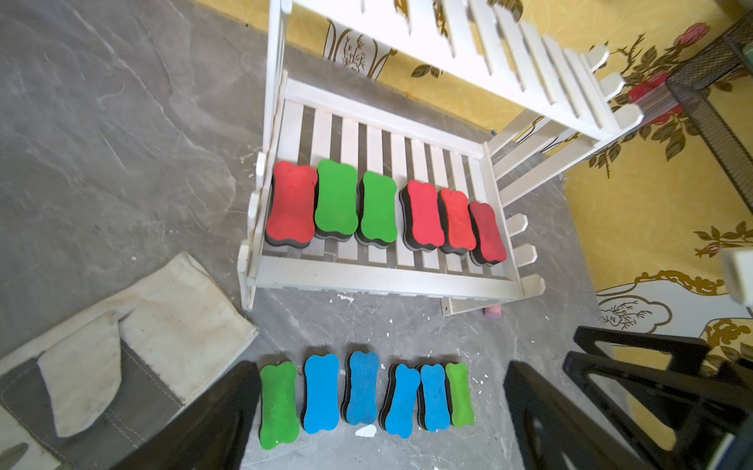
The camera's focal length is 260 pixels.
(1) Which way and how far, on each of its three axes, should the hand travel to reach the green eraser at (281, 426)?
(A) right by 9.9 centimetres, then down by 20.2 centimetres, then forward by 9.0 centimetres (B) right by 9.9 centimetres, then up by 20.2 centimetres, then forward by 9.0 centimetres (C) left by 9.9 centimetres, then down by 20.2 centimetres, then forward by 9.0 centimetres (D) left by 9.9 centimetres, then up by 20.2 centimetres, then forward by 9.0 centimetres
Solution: (C) left by 9.9 centimetres, then down by 20.2 centimetres, then forward by 9.0 centimetres
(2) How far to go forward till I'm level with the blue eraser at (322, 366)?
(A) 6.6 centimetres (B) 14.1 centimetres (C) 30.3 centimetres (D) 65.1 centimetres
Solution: (B) 14.1 centimetres
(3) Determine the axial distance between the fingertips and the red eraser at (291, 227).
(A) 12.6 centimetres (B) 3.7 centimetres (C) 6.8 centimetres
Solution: (A) 12.6 centimetres
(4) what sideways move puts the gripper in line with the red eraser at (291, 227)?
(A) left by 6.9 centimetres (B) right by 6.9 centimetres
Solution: (A) left by 6.9 centimetres
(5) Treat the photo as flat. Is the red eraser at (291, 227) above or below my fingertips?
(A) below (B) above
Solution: (B) above
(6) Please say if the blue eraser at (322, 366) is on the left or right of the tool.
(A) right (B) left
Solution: (B) left
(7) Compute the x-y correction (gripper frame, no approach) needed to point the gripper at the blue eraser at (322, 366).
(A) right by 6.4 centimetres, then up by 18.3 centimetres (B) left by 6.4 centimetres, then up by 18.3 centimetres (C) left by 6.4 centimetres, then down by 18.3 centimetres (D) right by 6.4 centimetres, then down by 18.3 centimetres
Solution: (C) left by 6.4 centimetres, then down by 18.3 centimetres
